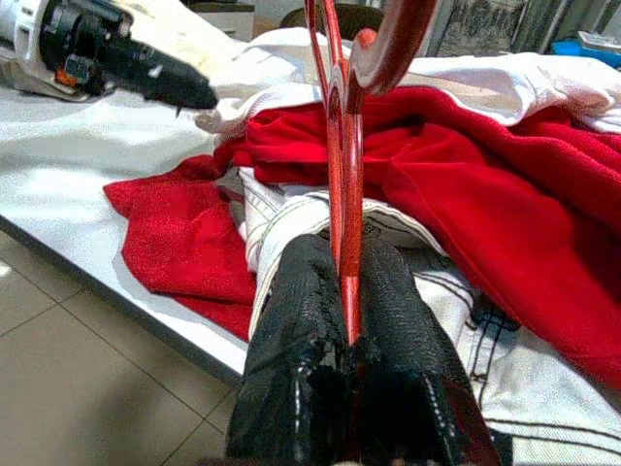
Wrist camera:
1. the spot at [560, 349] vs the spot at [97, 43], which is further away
The spot at [97, 43]
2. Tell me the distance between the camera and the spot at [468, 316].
Around 185 mm
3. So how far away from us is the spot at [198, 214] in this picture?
Around 270 mm
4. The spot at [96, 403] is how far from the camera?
Around 897 mm
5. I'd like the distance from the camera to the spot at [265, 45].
Around 300 mm
